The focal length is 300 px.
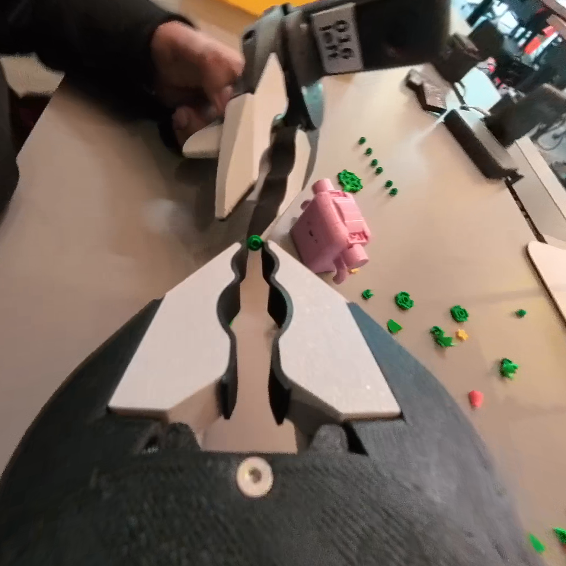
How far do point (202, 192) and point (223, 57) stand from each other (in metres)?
0.09

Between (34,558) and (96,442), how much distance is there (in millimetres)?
18

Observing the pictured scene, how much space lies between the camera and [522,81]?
2100 mm

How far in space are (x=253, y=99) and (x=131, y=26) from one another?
156 millimetres

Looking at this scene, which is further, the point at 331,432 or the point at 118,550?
the point at 331,432

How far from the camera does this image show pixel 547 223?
18.92 inches

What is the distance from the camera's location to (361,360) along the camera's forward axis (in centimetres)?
7.8

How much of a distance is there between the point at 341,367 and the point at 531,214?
0.54m

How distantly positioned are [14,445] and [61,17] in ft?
0.98

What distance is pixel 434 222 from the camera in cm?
35.8

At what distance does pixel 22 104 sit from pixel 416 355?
14.85 inches

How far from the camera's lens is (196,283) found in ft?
0.33

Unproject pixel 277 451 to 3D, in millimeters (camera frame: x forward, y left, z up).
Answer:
(178, 5, -97)

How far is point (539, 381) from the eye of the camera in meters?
0.30

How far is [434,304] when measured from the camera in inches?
11.53

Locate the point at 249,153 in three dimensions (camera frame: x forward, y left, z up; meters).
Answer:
(0.144, 0.018, 0.064)

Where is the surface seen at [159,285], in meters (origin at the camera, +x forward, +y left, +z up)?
(0.189, 0.082, -0.001)

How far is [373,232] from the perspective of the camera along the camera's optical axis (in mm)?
305

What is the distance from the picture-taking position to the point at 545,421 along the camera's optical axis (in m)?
0.28
